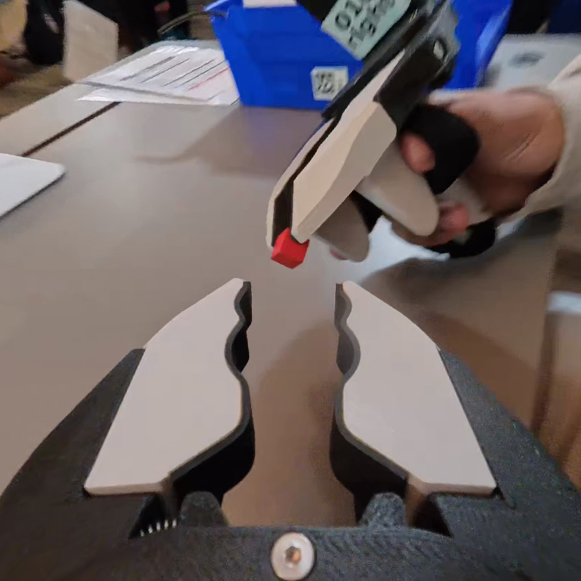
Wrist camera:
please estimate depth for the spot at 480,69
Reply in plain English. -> Somewhere near 34.6 cm.
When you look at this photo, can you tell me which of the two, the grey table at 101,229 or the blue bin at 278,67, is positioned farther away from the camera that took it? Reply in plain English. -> The blue bin sits farther back.
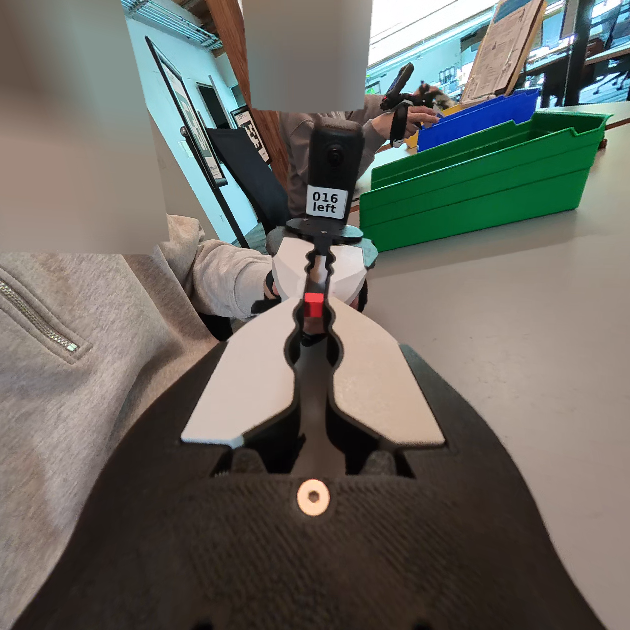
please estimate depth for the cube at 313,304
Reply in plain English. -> Somewhere near 14.2 cm.
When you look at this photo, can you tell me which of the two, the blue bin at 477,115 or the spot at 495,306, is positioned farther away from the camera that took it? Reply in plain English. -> The blue bin at 477,115 sits farther back.
